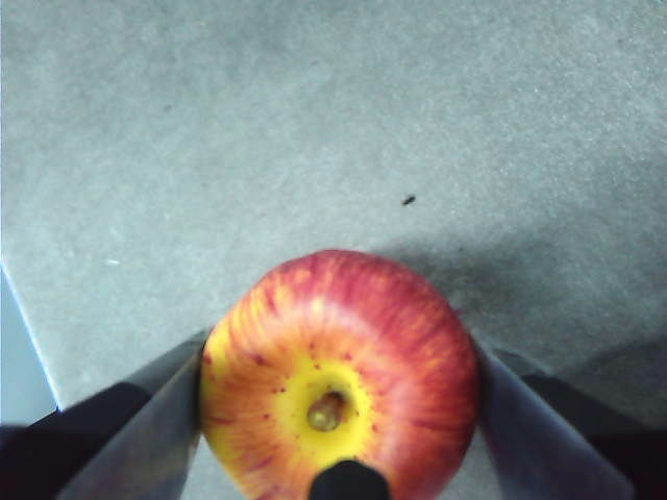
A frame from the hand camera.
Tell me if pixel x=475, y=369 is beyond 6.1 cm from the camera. Yes
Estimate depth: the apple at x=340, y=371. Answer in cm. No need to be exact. 10
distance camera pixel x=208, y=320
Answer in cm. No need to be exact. 17
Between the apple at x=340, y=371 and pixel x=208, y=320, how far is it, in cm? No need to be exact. 9
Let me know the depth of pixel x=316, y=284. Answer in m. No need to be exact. 0.10
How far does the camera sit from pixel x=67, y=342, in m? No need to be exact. 0.18
